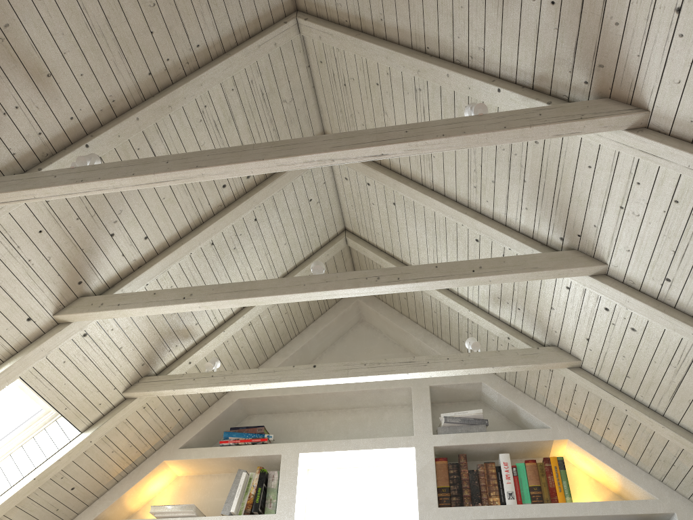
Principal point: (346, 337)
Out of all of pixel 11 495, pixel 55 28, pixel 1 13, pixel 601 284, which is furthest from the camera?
pixel 11 495

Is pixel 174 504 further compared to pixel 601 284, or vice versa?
pixel 174 504

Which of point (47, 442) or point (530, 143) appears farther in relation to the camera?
point (47, 442)

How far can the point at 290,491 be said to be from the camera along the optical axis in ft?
9.80

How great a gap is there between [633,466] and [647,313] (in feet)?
3.49

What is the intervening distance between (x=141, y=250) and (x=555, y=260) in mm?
1652

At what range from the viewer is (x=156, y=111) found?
2.17 meters

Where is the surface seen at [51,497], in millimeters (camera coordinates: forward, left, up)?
(2902, 1437, -783)

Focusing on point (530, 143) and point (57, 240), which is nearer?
point (530, 143)

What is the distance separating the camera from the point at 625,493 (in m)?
2.85

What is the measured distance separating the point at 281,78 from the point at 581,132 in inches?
53.9

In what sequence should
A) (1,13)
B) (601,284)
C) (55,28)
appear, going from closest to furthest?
(1,13) < (55,28) < (601,284)

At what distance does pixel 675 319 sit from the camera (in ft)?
6.44

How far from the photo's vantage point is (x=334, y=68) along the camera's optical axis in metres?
2.46

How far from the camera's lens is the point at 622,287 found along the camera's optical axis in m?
2.07

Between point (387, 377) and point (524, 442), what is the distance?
0.82 meters

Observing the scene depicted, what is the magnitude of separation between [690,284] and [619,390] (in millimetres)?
734

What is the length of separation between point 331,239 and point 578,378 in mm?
1497

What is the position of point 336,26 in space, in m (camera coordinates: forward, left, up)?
(2.26, 0.04, 1.18)

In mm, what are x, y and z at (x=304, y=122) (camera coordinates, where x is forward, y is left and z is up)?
(2730, 191, 984)

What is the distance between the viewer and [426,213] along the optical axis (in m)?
2.67

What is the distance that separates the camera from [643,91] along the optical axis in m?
1.57

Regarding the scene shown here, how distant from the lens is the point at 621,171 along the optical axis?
1.79m
